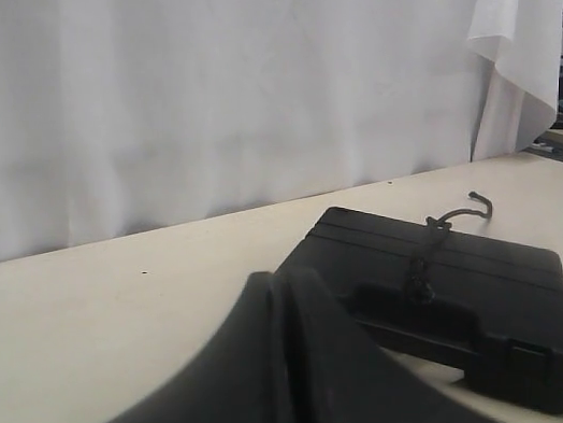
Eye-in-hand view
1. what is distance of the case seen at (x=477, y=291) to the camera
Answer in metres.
0.501 meters.
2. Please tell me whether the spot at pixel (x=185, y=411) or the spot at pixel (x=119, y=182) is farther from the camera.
The spot at pixel (x=119, y=182).
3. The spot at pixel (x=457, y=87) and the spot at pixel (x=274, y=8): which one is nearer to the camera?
The spot at pixel (x=274, y=8).
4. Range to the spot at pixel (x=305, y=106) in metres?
0.837 meters.
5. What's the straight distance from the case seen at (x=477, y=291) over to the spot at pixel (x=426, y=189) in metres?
0.485 meters.
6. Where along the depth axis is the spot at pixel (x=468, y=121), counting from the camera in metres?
1.122 meters.
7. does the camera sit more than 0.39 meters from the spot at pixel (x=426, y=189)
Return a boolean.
True
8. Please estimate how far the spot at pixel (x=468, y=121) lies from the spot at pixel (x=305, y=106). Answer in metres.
0.459 meters.
